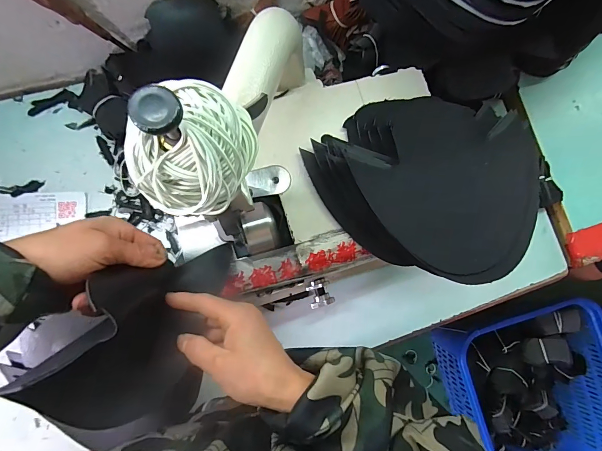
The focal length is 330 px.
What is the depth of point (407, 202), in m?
0.347
